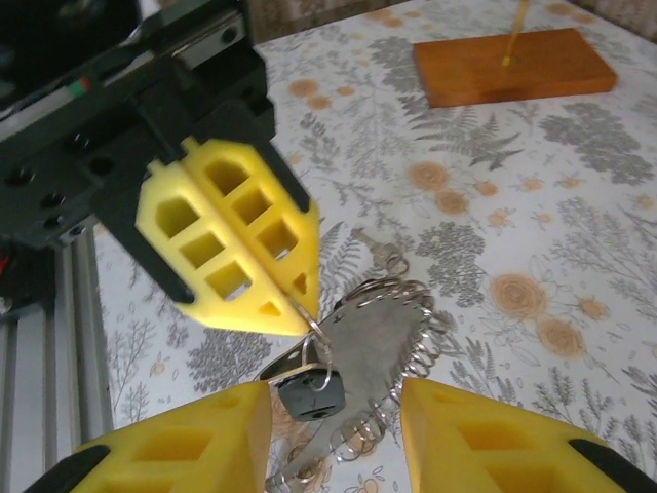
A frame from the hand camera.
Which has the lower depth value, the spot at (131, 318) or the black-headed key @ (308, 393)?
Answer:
the black-headed key @ (308, 393)
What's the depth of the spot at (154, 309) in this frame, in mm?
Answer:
331 millimeters
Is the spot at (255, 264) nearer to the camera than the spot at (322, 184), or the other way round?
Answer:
the spot at (255, 264)
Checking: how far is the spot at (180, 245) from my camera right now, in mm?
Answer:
109 millimeters
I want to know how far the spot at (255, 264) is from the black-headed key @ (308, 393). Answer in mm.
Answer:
50 millimeters
